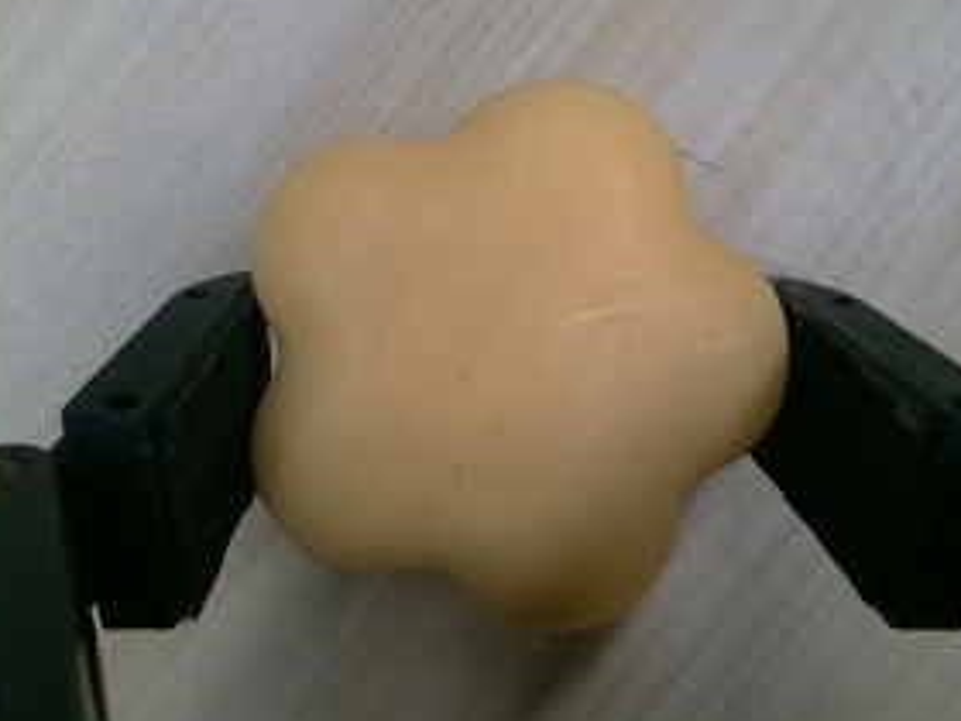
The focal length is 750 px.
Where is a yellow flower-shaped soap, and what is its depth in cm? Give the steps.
Location: (530, 338)
Edges: (519, 87), (519, 623)
Span in the image = 623 - 87 = 536 px
Physical span ≈ 6.0 cm
Distance from the camera = focal length · physical span / span in the image = 750 · 6.0 / 536 = 8.4 cm
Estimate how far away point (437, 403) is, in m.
0.079
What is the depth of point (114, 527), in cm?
7.0
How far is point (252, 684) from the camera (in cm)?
11.7
